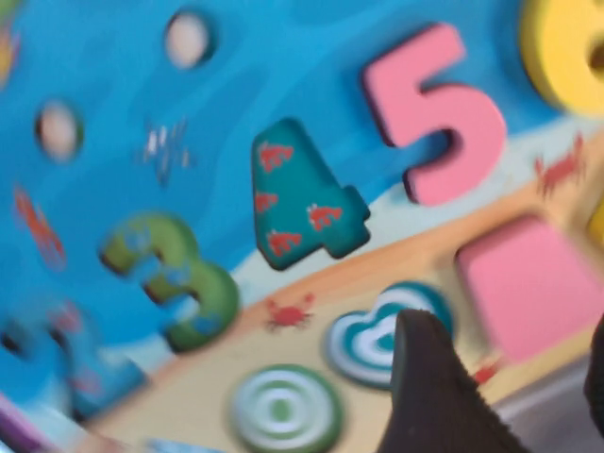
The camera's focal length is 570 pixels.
pixel (248,185) range from camera: 14.5 cm
Distance (pixel (63,48), pixel (411,343)): 10.5 cm
depth of pixel (63,48): 13.7 cm
depth of pixel (340,164): 14.2 cm
pixel (345,39) to pixel (557,314) dist: 8.6 cm
pixel (41,359) camera depth: 16.1 cm
measured depth of pixel (345,39): 13.4 cm
distance pixel (41,359) to pixel (340,164): 9.9 cm
